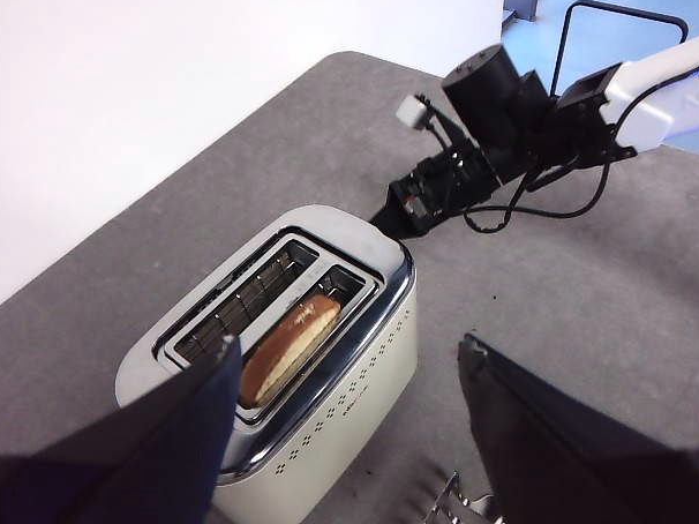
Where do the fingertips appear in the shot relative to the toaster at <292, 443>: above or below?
above
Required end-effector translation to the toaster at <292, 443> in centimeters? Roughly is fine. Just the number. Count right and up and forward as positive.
-4, -19, 19
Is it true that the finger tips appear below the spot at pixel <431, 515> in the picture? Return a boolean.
false
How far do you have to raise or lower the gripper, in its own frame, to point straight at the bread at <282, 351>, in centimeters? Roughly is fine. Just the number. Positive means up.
-14
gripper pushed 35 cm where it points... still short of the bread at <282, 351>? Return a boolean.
false
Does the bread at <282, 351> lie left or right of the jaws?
left
